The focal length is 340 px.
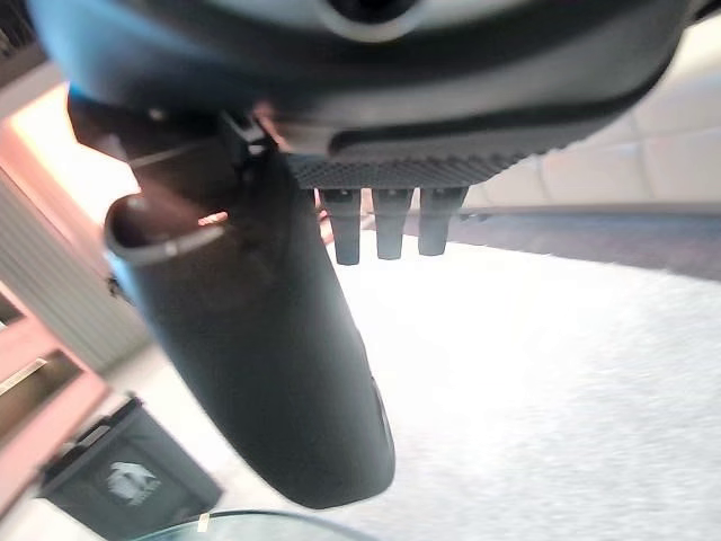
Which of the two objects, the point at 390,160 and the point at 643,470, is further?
the point at 643,470

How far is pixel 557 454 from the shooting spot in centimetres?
48.2

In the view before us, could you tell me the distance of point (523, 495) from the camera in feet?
1.521

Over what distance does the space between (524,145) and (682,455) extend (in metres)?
0.535

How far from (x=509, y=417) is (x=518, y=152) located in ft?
2.007

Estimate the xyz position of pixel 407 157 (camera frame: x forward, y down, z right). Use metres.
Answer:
(0.066, -0.024, 0.009)

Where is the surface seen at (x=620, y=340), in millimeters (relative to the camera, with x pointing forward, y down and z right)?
(575, 100, 435)

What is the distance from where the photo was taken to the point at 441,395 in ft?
2.345

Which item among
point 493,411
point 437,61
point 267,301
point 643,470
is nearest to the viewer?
point 437,61

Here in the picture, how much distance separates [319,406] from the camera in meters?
0.081

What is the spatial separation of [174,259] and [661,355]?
2.208ft

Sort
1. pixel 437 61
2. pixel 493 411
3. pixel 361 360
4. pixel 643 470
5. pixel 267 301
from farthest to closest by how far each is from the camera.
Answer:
pixel 493 411
pixel 643 470
pixel 361 360
pixel 267 301
pixel 437 61

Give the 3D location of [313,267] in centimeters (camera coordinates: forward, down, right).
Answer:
(7.2, -0.3, -1.0)

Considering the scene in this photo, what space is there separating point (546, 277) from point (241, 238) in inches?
35.83

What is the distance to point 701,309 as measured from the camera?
0.536 metres

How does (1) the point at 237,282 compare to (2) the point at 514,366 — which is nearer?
(1) the point at 237,282

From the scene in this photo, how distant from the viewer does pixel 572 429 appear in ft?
1.633

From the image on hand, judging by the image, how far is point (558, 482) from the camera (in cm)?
45.2

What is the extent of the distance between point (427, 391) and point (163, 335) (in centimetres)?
73.9

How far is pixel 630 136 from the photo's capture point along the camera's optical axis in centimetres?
74.3

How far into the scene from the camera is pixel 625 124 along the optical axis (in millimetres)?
738

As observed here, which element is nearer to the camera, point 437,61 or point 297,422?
point 437,61
